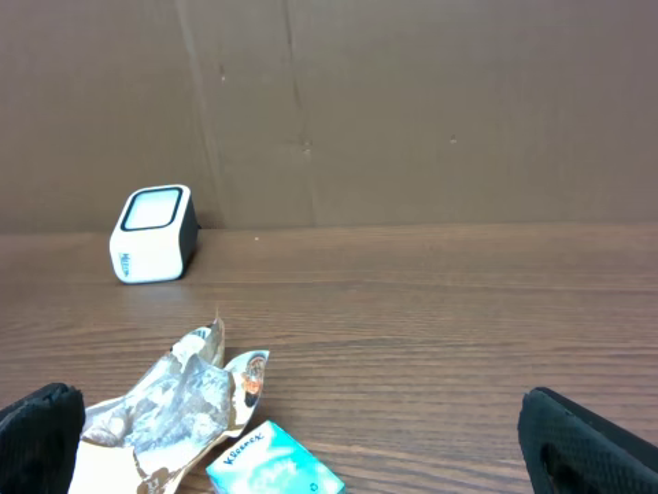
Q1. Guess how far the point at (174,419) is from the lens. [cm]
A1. 30.8

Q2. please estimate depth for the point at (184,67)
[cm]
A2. 58.9

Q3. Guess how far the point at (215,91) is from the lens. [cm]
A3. 59.5

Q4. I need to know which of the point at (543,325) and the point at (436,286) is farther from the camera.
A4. point at (436,286)

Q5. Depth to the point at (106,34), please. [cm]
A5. 59.0

